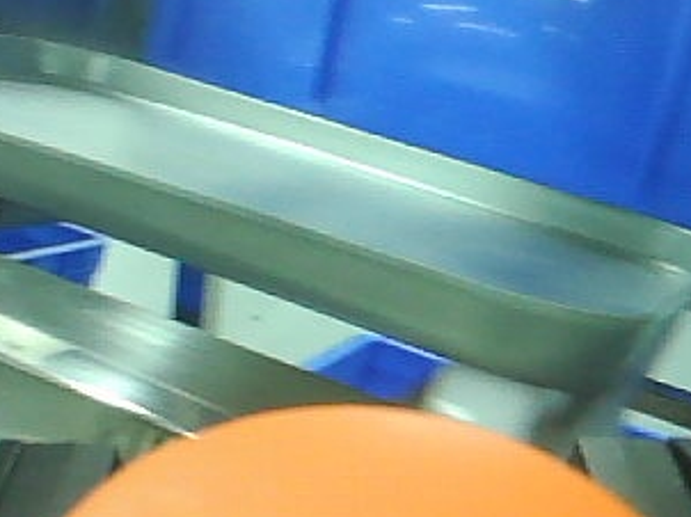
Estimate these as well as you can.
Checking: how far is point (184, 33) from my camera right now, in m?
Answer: 0.673 m
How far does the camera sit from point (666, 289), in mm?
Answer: 415 mm
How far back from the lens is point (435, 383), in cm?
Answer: 27.6 cm
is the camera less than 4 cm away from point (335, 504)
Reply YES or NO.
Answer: NO
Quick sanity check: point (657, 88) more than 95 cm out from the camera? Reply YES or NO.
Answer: NO
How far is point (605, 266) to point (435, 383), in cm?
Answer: 17.2 cm
